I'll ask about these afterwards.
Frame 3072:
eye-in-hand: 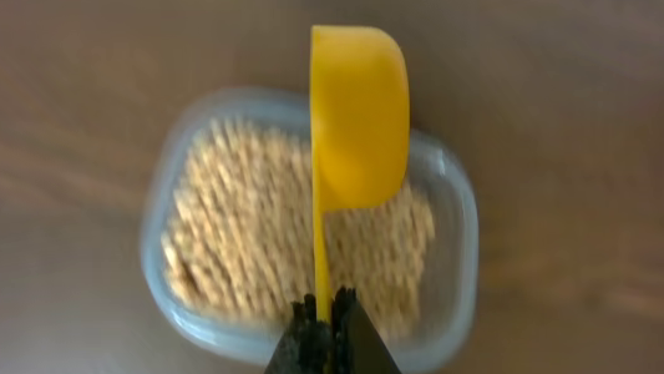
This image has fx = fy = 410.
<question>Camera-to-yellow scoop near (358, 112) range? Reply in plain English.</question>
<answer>Close to 12.0 cm.</answer>
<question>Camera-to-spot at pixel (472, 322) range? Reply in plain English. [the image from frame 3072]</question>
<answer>About 28.4 cm from the camera.</answer>
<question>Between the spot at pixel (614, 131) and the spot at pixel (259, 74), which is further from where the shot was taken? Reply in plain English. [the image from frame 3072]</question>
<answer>The spot at pixel (614, 131) sits farther back.</answer>
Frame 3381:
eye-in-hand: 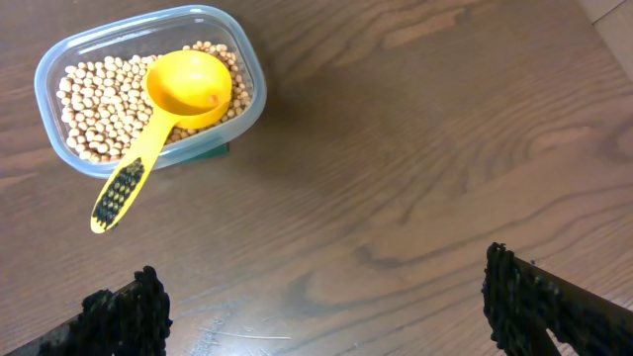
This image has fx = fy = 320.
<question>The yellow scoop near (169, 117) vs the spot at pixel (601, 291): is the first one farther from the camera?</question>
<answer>no</answer>
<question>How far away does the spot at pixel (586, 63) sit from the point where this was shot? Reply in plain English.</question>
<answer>About 39.7 cm.</answer>
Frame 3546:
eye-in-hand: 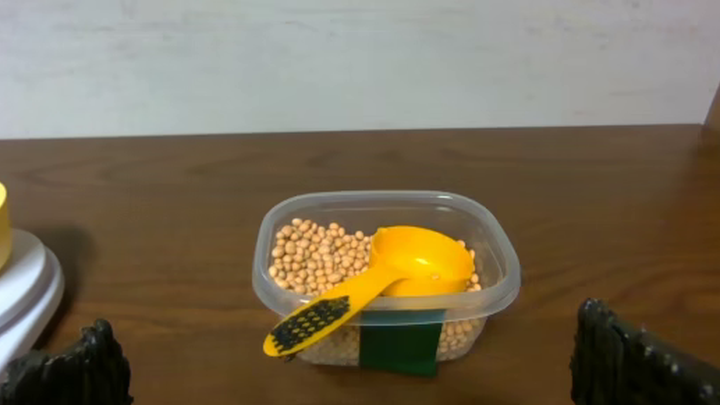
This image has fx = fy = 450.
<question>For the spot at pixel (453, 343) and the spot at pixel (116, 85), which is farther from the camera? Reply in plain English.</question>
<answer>The farther one is the spot at pixel (116, 85).</answer>
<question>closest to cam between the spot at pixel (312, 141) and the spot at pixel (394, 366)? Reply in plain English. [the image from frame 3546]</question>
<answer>Looks like the spot at pixel (394, 366).</answer>
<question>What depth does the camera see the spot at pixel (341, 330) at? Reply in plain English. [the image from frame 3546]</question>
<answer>That's 25.8 cm.</answer>
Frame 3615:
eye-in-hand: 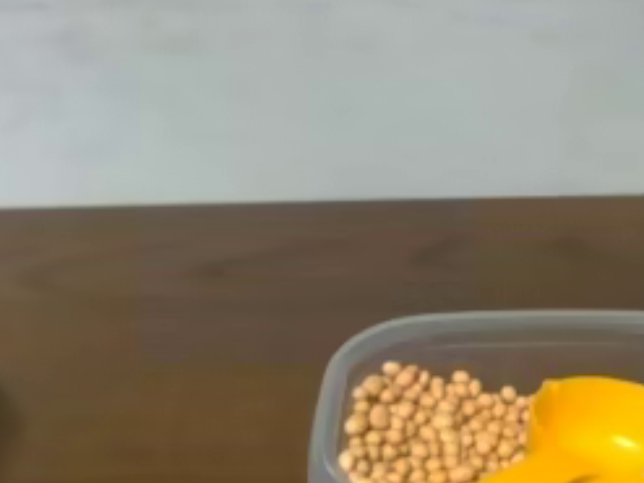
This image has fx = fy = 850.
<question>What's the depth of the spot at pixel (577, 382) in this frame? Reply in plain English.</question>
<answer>I'd say 28.9 cm.</answer>
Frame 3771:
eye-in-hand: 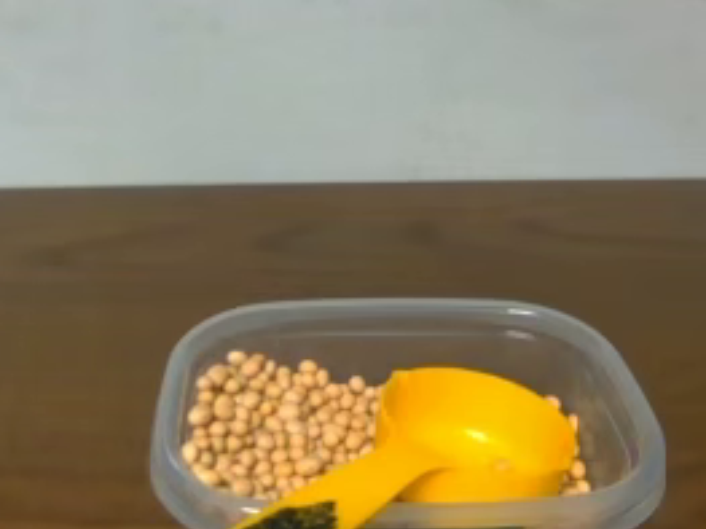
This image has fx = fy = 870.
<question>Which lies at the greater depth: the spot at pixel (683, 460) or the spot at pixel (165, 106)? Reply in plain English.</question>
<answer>That would be the spot at pixel (165, 106).</answer>
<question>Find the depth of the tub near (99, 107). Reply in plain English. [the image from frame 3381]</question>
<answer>That's 24.9 cm.</answer>
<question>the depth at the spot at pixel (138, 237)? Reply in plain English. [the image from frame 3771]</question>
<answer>It's roughly 54.3 cm from the lens.</answer>
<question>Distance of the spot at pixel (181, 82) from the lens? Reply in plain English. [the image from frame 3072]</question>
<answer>Estimated at 27.2 cm.</answer>
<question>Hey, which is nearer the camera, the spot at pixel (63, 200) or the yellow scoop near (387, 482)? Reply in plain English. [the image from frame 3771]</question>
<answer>The yellow scoop near (387, 482) is in front.</answer>
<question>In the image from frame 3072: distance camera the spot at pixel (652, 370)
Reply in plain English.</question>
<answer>31.4 cm.</answer>
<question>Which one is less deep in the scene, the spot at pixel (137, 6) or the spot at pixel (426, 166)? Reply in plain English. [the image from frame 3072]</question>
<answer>The closer one is the spot at pixel (426, 166).</answer>
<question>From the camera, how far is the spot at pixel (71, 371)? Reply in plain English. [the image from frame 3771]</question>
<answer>That's 41.4 cm.</answer>
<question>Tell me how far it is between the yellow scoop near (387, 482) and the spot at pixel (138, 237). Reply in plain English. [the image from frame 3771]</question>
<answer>34.5 cm</answer>
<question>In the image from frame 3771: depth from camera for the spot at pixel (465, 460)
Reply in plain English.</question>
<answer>That's 25.6 cm.</answer>
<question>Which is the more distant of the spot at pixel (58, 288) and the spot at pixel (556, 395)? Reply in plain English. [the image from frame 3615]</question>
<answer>The spot at pixel (58, 288) is more distant.</answer>
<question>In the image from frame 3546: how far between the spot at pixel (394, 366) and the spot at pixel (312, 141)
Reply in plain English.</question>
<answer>I'd say 36.8 cm.</answer>
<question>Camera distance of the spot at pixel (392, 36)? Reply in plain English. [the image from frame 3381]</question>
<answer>It's about 36.9 cm away.</answer>
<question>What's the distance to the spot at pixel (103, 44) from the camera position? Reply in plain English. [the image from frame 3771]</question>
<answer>56.4 cm, roughly.</answer>
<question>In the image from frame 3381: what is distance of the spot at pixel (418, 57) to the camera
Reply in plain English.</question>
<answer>The depth is 36.7 cm.</answer>
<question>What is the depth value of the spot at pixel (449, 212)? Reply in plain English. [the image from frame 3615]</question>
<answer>About 59.5 cm from the camera.</answer>
